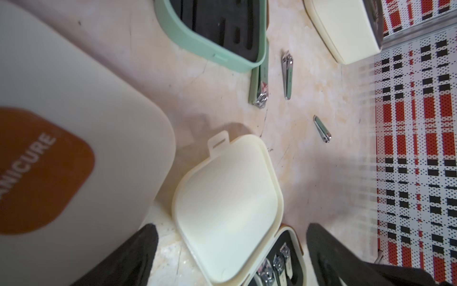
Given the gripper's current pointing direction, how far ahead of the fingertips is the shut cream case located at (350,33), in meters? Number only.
0.259

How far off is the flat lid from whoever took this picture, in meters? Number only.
0.150

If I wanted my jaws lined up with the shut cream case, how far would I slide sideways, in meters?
right 0.206

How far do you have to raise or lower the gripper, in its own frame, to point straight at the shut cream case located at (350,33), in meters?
up 0.118

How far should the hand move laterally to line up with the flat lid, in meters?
left 0.002

